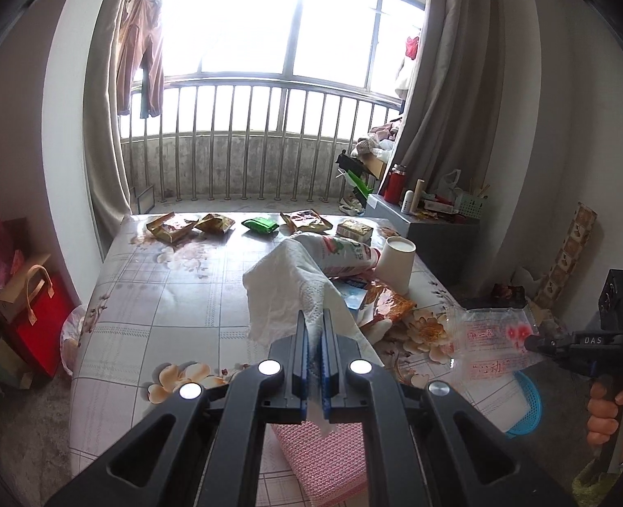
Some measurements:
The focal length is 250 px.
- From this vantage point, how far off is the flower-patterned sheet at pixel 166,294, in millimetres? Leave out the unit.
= 332
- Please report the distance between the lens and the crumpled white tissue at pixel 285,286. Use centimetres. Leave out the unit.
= 14.7
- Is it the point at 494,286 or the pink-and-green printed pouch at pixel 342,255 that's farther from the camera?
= point at 494,286
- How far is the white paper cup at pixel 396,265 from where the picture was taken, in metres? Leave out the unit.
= 0.386
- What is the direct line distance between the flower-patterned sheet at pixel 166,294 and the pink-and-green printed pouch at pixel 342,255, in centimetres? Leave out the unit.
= 26.9
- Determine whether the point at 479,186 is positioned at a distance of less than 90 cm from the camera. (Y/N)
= N.
